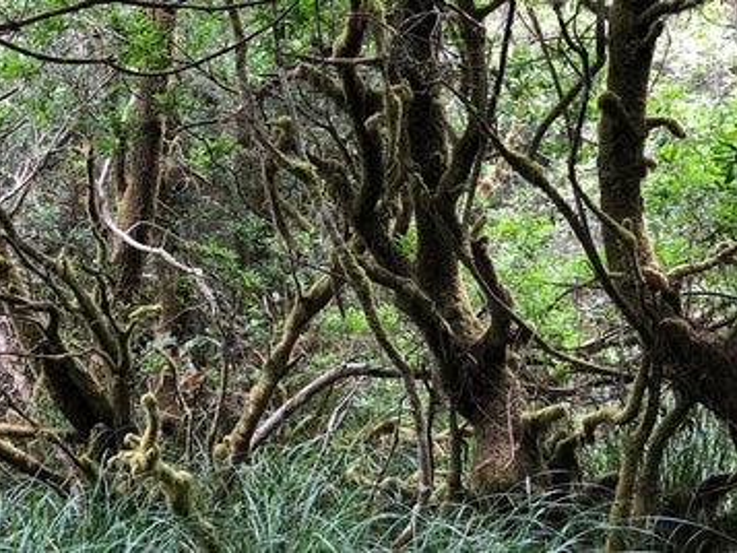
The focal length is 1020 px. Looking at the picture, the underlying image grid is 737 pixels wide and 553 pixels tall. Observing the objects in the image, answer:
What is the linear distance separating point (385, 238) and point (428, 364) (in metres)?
0.68

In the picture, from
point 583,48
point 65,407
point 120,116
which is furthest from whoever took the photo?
point 120,116

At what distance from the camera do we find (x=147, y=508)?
3.74 m

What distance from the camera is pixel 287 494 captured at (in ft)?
13.1

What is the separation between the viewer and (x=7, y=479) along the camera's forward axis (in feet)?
13.8

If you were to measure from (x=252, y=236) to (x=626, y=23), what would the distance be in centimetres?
365

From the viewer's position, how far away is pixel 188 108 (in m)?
5.00

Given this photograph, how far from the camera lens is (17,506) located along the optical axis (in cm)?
374

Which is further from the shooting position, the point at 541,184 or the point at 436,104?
the point at 436,104

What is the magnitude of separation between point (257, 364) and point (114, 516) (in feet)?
7.22

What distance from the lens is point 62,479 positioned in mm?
4131

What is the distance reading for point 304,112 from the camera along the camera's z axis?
4176 mm

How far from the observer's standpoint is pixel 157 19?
4607mm

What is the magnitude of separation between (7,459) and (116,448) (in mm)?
487

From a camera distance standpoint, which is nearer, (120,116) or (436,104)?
(436,104)

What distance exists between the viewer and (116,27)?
438 cm

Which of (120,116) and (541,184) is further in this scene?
(120,116)

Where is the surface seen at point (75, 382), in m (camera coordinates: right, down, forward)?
(-1.23, 0.45, 4.21)

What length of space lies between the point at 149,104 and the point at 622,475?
299 centimetres

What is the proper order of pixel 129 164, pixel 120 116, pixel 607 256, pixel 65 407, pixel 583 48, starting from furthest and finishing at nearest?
pixel 129 164 → pixel 120 116 → pixel 65 407 → pixel 607 256 → pixel 583 48

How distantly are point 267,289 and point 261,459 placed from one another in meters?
1.98

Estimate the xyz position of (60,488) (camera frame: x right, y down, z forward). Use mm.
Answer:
(-1232, 852, 3997)

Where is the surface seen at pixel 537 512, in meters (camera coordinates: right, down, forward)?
(0.59, 0.83, 3.71)
